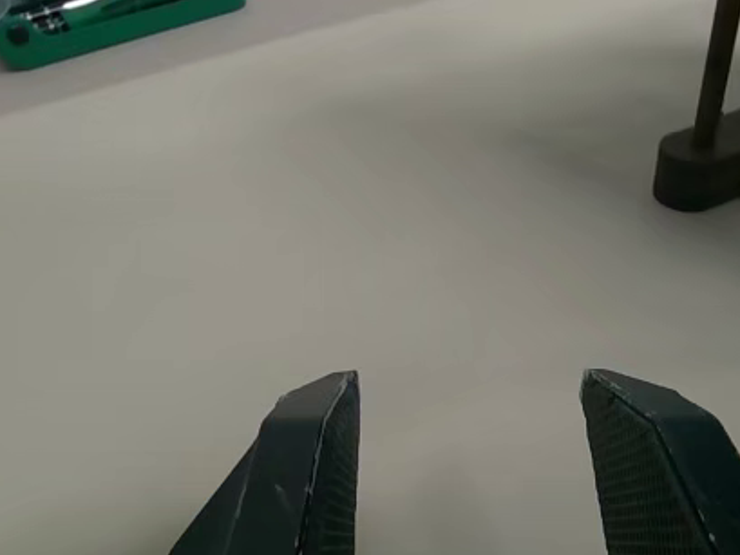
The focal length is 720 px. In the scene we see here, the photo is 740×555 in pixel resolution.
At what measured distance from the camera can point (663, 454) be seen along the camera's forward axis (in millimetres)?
71

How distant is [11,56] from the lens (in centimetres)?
43.9

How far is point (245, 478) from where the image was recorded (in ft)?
0.235

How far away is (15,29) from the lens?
43.6 centimetres

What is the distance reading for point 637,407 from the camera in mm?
80

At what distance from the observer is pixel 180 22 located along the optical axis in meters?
0.476

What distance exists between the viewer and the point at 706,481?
67 millimetres
